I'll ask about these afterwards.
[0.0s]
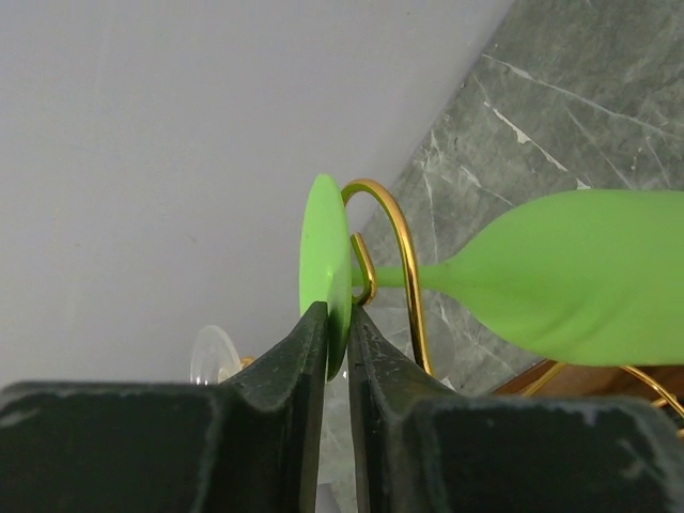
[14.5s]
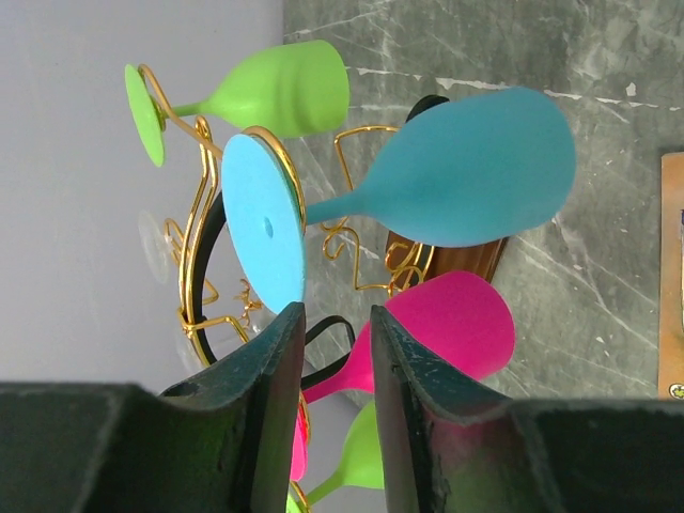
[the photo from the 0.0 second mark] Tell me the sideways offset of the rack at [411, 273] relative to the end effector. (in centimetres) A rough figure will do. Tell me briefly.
The lateral offset of the rack at [411, 273] from the gripper fingertips is 2 centimeters right.
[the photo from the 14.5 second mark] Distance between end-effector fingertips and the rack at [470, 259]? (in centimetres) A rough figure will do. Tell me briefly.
From the end effector fingertips to the rack at [470, 259] it is 31 centimeters.
